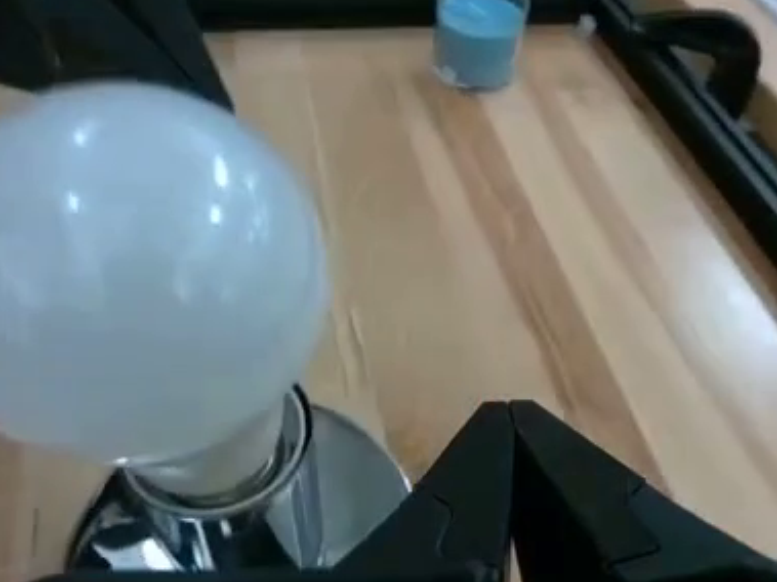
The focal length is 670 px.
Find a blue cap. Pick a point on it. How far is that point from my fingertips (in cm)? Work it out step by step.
Where the fingertips would meet: pixel (526, 429), depth ≈ 10.9 cm
Blue cap: pixel (478, 29), depth ≈ 35.6 cm
Ahead = object depth − fingertip depth = 35.6 − 10.9 = 24.7 cm
Right of the fingertips ≈ -0.1 cm
Down from the fingertips ≈ -17.1 cm
Total distance = √(ahead² + right² + down²) = √(24.7² + (-0.1)² + (-17.1)²) = 30.0 cm
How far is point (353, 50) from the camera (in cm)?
39.1
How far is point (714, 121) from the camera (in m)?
0.353
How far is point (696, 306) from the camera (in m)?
0.289
